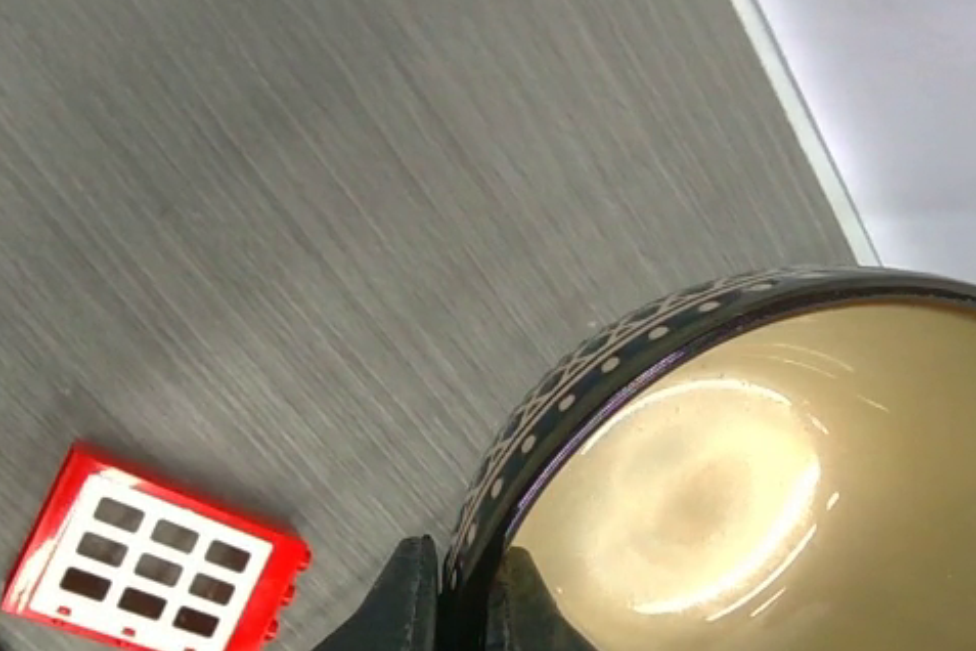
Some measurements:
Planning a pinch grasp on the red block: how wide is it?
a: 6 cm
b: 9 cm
a: 6 cm
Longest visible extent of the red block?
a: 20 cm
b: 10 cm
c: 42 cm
b: 10 cm
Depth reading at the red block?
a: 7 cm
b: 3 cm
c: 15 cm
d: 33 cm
d: 33 cm
